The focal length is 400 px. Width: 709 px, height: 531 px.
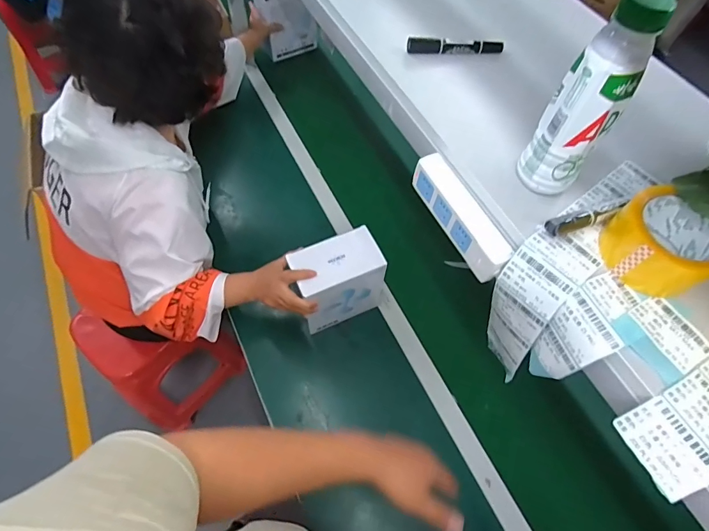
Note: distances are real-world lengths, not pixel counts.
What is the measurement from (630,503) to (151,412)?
1228 mm

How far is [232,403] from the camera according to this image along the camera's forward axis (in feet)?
4.340

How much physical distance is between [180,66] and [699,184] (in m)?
0.692

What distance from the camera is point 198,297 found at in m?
0.762

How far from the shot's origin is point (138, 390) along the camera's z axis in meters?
1.159

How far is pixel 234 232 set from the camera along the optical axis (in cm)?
99.8

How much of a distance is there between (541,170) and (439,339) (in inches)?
19.88

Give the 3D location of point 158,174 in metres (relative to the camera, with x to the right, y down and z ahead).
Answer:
(-0.344, -0.159, 0.708)

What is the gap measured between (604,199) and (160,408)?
1.316 metres

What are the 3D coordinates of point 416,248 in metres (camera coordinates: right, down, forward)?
(0.140, -0.038, 0.916)

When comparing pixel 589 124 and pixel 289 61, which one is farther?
pixel 289 61

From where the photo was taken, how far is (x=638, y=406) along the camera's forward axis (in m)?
0.372

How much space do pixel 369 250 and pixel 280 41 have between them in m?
0.914

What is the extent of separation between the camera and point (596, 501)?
739 mm

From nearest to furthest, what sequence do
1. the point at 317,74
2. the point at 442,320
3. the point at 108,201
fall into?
the point at 108,201 < the point at 442,320 < the point at 317,74

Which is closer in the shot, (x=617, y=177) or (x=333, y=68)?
(x=617, y=177)

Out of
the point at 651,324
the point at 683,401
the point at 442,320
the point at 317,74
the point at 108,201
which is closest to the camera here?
the point at 683,401

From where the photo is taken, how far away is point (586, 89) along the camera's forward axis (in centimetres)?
36.6

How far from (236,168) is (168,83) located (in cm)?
48.9

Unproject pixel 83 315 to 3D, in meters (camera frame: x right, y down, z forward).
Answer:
(-0.779, 0.144, 1.162)

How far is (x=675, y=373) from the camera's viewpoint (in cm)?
37.0

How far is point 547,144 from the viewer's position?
42.5 cm

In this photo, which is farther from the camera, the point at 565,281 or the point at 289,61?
the point at 289,61
